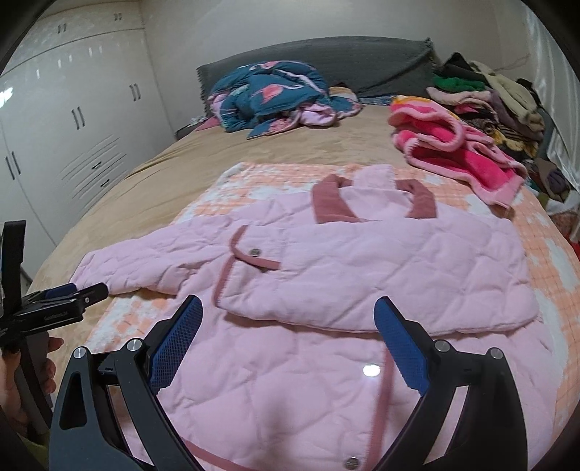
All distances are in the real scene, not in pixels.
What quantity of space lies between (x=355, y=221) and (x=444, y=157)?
43.8cm

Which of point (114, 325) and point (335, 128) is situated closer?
point (114, 325)

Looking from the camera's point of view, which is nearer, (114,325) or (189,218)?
(114,325)

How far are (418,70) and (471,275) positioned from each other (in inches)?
73.56

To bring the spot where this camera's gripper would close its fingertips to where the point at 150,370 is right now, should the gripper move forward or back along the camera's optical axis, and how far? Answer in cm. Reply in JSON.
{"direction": "back", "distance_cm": 7.1}

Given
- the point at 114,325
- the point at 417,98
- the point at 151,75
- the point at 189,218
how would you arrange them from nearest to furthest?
the point at 114,325 → the point at 189,218 → the point at 417,98 → the point at 151,75

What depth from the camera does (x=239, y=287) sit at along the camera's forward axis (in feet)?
0.810

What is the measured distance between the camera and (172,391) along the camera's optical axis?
0.581 ft

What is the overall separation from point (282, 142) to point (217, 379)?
0.845 m

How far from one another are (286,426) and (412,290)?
0.591ft

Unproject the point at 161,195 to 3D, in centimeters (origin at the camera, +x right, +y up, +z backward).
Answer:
(-45.0, 15.1, -68.1)

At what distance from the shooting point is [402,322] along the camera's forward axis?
0.275 ft

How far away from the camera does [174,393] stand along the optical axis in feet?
0.576

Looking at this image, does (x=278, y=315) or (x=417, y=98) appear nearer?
(x=278, y=315)

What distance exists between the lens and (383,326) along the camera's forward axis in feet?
0.332

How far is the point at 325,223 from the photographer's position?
1.048 ft

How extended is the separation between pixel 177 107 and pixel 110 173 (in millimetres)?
1127

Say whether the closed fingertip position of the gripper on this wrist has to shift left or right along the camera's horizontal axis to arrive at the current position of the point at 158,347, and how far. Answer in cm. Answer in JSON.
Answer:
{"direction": "left", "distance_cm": 5.2}

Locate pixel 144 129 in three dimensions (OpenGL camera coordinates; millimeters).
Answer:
(-1628, 1223, -1904)

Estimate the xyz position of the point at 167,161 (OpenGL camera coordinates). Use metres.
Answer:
(-0.672, 0.424, -1.045)

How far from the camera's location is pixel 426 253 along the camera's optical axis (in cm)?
23.3

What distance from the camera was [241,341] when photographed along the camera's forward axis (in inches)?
8.87

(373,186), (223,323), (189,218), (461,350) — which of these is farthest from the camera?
(189,218)

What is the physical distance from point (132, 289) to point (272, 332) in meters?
0.269

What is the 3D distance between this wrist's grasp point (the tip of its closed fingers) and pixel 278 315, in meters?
0.104

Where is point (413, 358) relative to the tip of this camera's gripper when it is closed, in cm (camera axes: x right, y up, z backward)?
(4.7, -1.0, 6.2)

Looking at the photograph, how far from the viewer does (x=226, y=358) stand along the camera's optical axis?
0.685ft
